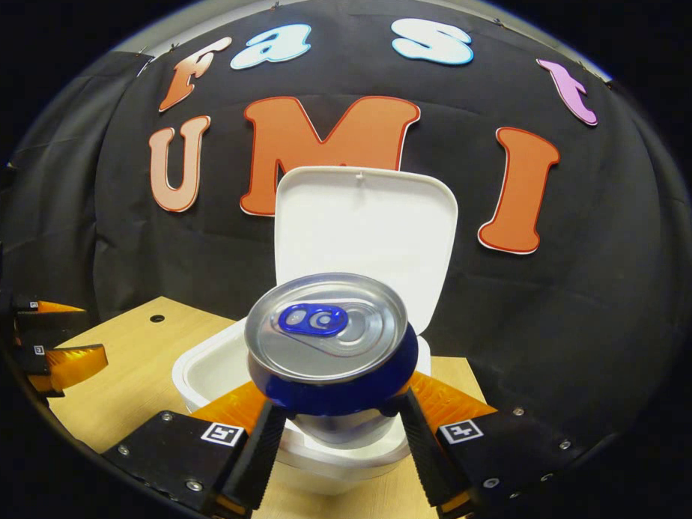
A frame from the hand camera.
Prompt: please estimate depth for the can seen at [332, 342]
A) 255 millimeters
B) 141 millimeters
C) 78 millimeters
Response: C)

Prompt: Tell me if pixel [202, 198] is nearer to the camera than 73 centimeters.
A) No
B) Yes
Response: B)

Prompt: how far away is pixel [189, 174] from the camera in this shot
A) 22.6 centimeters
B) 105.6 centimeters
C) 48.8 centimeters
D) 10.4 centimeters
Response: C)

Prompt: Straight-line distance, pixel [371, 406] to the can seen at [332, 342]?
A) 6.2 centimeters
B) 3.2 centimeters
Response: B)

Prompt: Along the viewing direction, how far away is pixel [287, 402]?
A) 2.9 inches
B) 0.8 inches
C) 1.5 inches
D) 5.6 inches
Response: A)

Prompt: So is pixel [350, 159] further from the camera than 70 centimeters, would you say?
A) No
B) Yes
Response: A)

